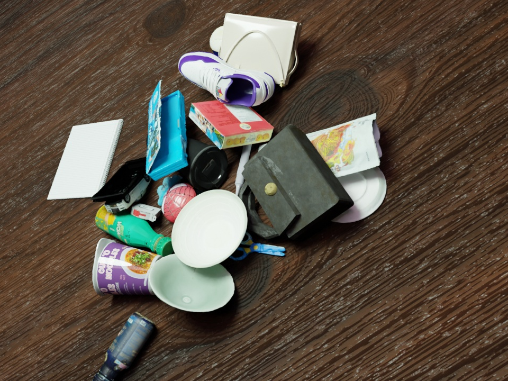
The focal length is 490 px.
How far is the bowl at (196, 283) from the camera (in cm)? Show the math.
Endpoints: (148, 276), (233, 294)
True size ≈ 17.4 cm
Apparent size = √((233 − 148)² + (294 − 276)²) = 87 px
Depth = focal length × true size ÷ apparent size = 490 × 17.4 ÷ 87 = 98.0 cm
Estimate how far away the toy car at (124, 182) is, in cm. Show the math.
Endpoints: (145, 162), (104, 205)
True size ≈ 14.0 cm
Apparent size = √((145 − 104)² + (205 − 162)²) = 59 px
Depth = focal length × true size ÷ apparent size = 490 × 14.0 ÷ 59 = 116.3 cm
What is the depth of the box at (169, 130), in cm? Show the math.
Endpoints: (161, 81), (161, 178)
True size ≈ 22.0 cm
Apparent size = 178 − 81 = 97 px
Depth = focal length × true size ÷ apparent size = 490 × 22.0 ÷ 97 = 111.1 cm
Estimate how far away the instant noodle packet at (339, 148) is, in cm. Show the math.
Endpoints: (305, 135), (375, 114)
True size ≈ 15.4 cm
Apparent size = √((375 − 305)² + (135 − 114)²) = 73 px
Depth = focal length × true size ÷ apparent size = 490 × 15.4 ÷ 73 = 103.4 cm
